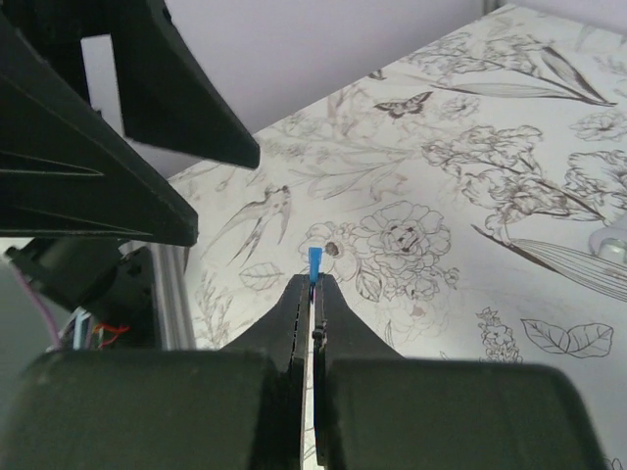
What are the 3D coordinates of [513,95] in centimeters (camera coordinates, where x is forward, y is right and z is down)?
(52.9, 27.4, -19.7)

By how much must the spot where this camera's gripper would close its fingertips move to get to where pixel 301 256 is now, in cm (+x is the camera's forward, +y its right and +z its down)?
(31.7, -1.3, 0.5)

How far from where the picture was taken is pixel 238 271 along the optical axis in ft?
1.578

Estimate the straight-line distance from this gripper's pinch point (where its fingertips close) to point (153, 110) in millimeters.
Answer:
122

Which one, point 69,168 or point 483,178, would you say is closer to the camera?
point 69,168

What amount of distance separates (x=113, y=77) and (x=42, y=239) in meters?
0.335

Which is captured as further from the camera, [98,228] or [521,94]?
[521,94]

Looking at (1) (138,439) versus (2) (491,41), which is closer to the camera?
(1) (138,439)

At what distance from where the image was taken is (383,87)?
0.643 meters

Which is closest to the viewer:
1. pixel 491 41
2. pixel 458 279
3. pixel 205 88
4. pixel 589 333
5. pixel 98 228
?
pixel 98 228

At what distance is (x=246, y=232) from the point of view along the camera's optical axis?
52.3cm

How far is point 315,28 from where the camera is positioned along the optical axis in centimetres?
65.3

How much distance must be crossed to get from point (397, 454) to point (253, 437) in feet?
0.050

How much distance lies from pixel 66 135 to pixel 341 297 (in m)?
0.098

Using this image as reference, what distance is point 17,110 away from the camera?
0.111 metres

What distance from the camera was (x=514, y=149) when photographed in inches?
18.38

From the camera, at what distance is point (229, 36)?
616 millimetres

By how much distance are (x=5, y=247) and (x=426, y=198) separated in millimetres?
447

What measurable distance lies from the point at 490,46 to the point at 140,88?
24.32 inches

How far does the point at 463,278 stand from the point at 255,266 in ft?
0.796

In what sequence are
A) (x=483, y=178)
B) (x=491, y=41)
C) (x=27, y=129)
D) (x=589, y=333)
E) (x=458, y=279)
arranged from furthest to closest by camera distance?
(x=491, y=41), (x=483, y=178), (x=458, y=279), (x=589, y=333), (x=27, y=129)

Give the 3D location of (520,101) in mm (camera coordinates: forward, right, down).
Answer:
(518, 277, -184)

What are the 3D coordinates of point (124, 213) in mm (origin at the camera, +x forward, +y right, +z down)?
(133, -67, -8)

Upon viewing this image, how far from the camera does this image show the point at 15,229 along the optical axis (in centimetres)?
12.8

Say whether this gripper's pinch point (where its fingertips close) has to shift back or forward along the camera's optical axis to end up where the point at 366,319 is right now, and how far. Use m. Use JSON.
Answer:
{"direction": "forward", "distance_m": 0.236}

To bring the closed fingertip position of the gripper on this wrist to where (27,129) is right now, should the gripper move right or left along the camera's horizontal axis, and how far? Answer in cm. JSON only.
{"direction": "left", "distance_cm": 8.2}

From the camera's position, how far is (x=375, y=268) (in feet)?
1.381
